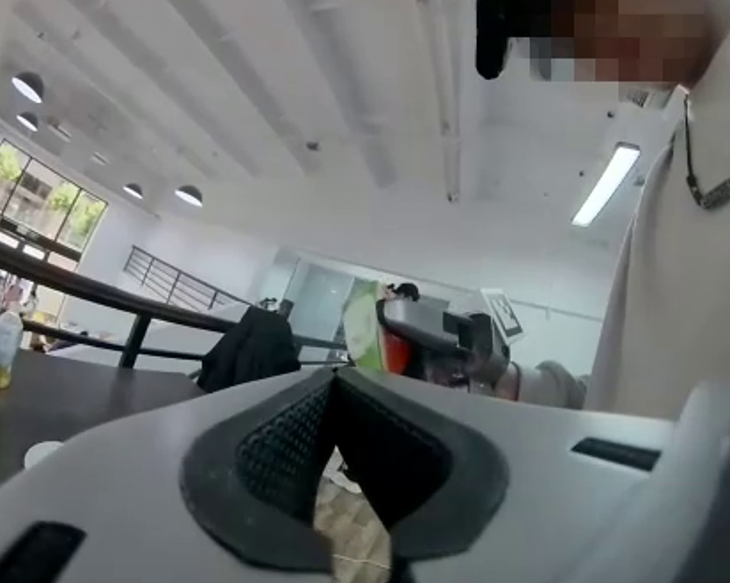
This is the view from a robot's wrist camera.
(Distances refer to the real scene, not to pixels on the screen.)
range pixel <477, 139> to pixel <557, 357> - 2.7m
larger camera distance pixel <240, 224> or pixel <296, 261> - pixel <296, 261>
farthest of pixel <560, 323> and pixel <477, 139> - pixel <560, 323>
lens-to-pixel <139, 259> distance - 5.3m
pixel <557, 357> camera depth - 3.0m
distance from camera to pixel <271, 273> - 5.1m
